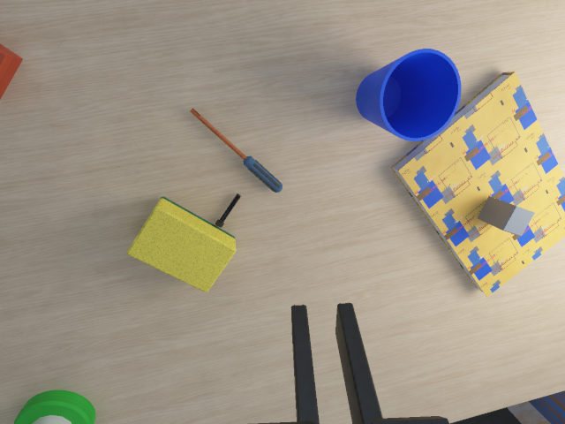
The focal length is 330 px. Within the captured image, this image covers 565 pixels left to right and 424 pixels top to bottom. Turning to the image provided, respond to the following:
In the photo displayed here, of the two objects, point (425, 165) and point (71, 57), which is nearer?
point (71, 57)

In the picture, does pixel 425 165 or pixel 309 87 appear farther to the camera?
pixel 425 165

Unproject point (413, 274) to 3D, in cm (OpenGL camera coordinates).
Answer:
(18.4, -8.8, -46.8)

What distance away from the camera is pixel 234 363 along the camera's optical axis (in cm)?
46.5

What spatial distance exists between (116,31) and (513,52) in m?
0.435

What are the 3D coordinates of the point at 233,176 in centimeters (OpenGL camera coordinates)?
(-5.6, 4.1, -38.1)

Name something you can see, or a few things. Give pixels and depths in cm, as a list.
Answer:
- block [505, 215]: 39.4 cm
- cup [411, 94]: 36.2 cm
- sponge [183, 245]: 35.6 cm
- book [481, 168]: 41.0 cm
- screwdriver [247, 160]: 36.6 cm
- bolt [228, 211]: 38.6 cm

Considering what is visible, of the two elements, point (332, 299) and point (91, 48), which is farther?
point (332, 299)

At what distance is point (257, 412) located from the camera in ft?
1.644

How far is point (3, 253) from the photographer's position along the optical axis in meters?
0.365

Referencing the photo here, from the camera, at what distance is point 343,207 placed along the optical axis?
417 millimetres

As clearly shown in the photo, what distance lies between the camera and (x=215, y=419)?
1.612 ft

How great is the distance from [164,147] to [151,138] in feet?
0.052

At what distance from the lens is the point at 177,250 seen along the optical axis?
0.357 meters

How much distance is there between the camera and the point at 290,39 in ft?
1.133

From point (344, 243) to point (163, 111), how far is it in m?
0.266

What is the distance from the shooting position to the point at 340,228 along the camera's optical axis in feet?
1.395

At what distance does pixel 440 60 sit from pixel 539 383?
61.7 centimetres
